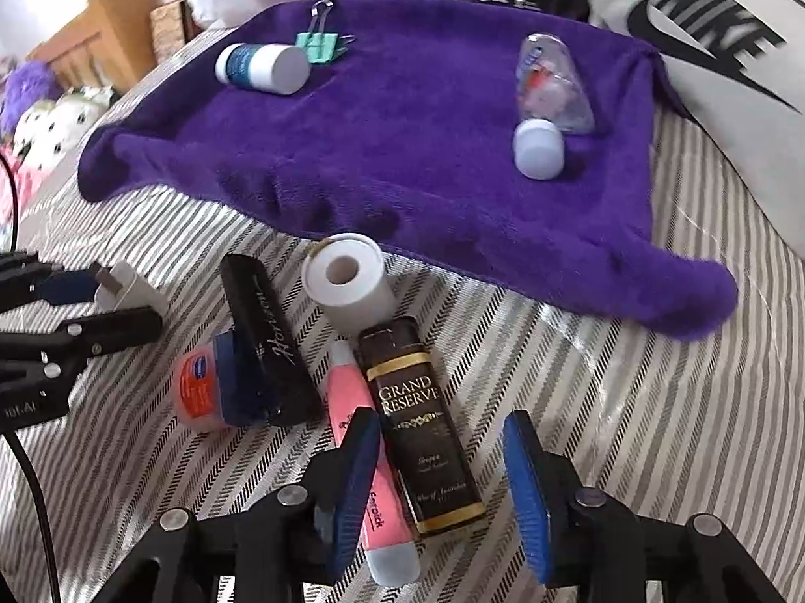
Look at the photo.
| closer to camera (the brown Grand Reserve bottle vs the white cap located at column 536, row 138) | The brown Grand Reserve bottle |
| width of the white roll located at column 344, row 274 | 0.026 metres |
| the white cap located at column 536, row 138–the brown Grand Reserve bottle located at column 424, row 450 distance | 0.140 metres |
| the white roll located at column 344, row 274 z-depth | 0.138 metres |
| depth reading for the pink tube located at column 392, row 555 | 0.107 metres |
